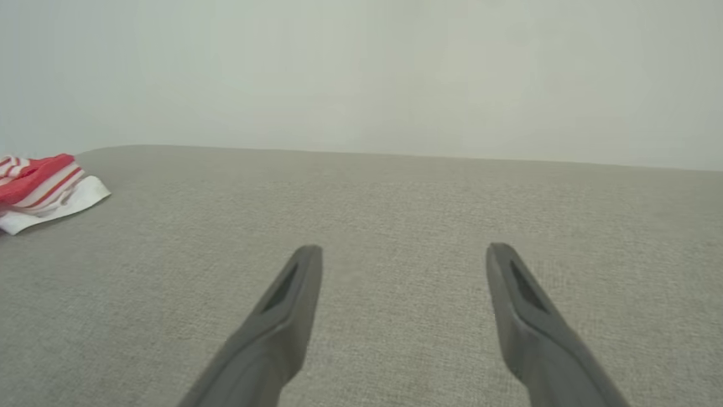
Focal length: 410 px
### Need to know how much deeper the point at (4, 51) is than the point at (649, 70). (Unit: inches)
16.3

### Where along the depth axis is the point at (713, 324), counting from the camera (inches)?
7.7

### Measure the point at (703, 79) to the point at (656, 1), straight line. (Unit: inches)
4.3

